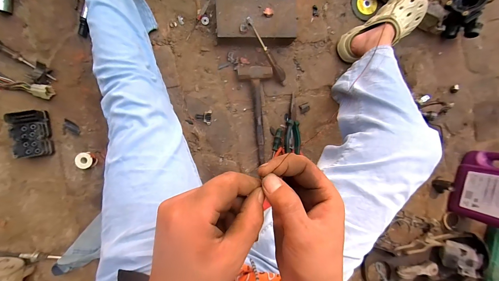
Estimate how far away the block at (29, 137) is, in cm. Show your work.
Endpoints: (26, 110), (33, 157)
True size ≈ 12.5 cm
Size in pixels = √((33 − 26)² + (157 − 110)²) = 48 px
Focal length ≈ 240 px
Depth = focal length × true size ÷ size in pixels = 240 × 12.5 ÷ 48 = 62.5 cm
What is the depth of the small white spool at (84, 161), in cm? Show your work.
Endpoints: (74, 160), (98, 160)
True size ≈ 6.6 cm
Size in pixels = 98 − 74 = 24 px
Depth = focal length × true size ÷ size in pixels = 240 × 6.6 ÷ 24 = 66.0 cm
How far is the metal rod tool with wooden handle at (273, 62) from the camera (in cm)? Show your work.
Endpoints: (248, 16), (284, 85)
True size ≈ 22.1 cm
Size in pixels = √((284 − 248)² + (85 − 16)²) = 78 px
Depth = focal length × true size ÷ size in pixels = 240 × 22.1 ÷ 78 = 68.0 cm
